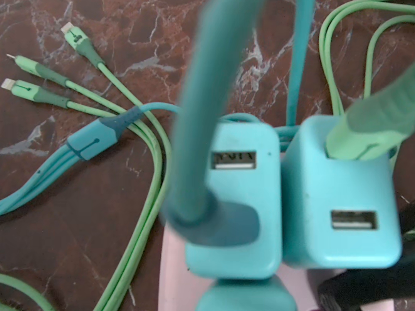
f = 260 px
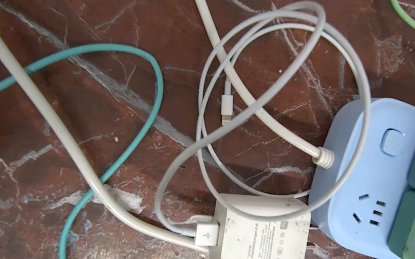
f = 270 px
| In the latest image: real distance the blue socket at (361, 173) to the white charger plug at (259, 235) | 8cm |
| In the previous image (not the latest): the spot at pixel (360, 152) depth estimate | 7cm |
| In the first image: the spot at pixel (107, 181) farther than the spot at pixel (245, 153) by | 9cm |
